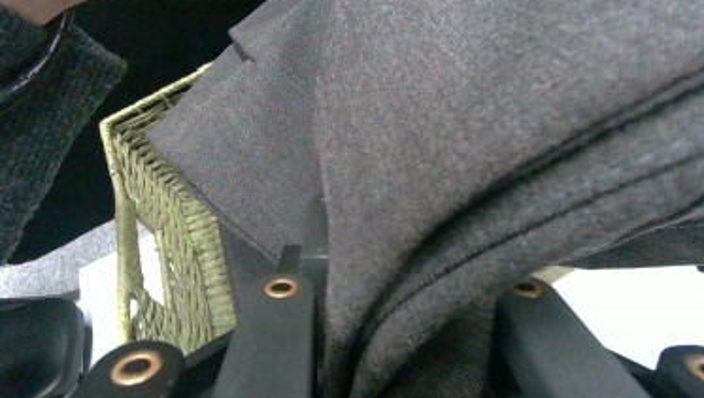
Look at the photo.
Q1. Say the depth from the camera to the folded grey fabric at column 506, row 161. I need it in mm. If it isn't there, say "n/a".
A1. 55 mm

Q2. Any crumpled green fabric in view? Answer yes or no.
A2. No

